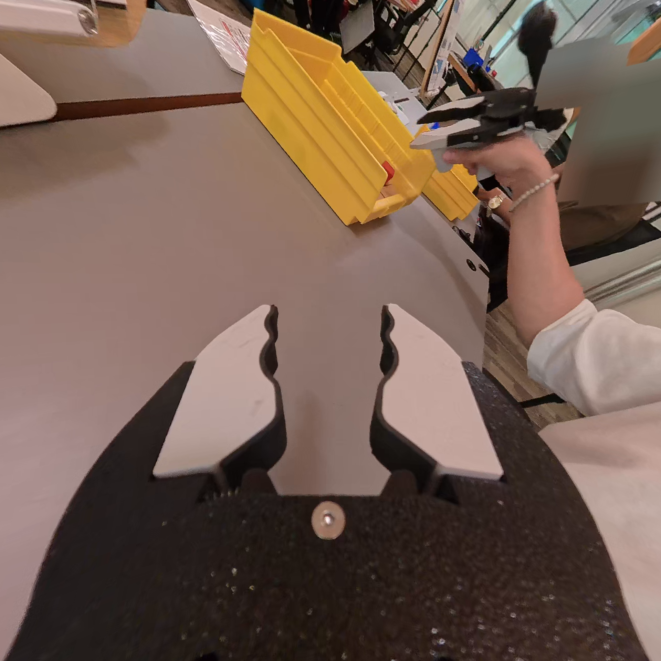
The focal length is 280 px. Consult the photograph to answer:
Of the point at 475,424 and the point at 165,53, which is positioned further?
the point at 165,53

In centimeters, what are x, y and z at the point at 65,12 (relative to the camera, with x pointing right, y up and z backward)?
(-16.7, 20.1, -17.5)

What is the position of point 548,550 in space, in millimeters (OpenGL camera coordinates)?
(38, -39, -49)

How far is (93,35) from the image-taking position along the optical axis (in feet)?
0.628

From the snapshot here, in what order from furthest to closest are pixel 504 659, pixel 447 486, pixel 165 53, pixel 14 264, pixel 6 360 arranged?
pixel 165 53, pixel 14 264, pixel 6 360, pixel 447 486, pixel 504 659

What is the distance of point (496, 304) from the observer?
127.6cm

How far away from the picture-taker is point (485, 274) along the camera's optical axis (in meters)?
0.690

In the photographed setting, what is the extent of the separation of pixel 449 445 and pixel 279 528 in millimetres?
41

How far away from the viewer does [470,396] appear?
0.257ft

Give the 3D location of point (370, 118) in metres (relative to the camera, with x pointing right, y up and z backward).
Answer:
(0.075, 0.397, -0.519)

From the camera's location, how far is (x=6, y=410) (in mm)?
162

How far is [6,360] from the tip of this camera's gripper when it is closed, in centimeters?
20.3

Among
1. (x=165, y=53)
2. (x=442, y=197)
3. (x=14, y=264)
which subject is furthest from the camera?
(x=442, y=197)

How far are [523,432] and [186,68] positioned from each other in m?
0.579

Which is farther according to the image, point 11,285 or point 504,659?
point 11,285

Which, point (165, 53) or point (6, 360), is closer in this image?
point (6, 360)

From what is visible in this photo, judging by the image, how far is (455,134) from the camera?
0.373 metres

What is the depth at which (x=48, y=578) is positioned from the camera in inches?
1.78

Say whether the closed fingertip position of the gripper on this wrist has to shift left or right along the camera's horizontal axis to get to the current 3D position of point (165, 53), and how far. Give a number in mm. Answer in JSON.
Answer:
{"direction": "left", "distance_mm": 230}

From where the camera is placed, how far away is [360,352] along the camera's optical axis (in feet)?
1.109

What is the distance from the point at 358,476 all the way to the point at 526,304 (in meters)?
0.412

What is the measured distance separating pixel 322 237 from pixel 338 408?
244 millimetres

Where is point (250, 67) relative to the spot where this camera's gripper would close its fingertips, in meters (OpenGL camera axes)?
(-0.116, 0.372, -0.260)

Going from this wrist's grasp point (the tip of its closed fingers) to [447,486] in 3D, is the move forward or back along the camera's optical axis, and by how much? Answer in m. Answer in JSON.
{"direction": "back", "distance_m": 0.082}

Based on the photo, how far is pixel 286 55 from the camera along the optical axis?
363mm

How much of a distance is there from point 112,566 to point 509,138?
526 mm

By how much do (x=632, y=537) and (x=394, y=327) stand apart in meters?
0.302
